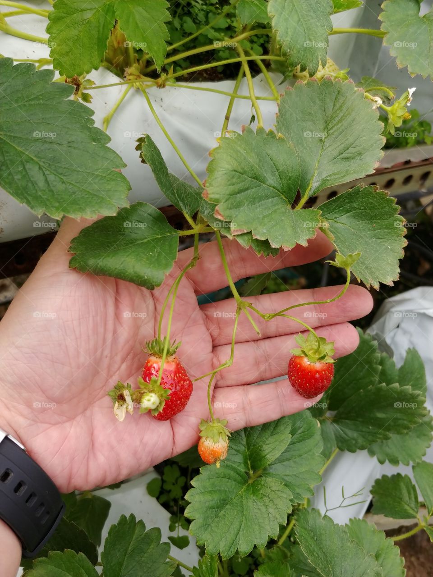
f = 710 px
How wide is the strawberry @ (168, 385), so I know how far to open the claw?
25 mm
I need the length of the strawberry calyx @ (314, 348).
20 mm
Please estimate the real-world length of the green leaf @ (255, 486), taking its longest visible dimension.
86 mm
Can you tell how far the strawberry calyx @ (314, 348) is from the camera?
347 mm
Report the longest visible dimension of the strawberry @ (168, 385).
38 mm
Find the depth of the green leaf @ (255, 486).
370 mm
Work out how far the strawberry @ (168, 385) is from the camera's viewpoint.
338 mm
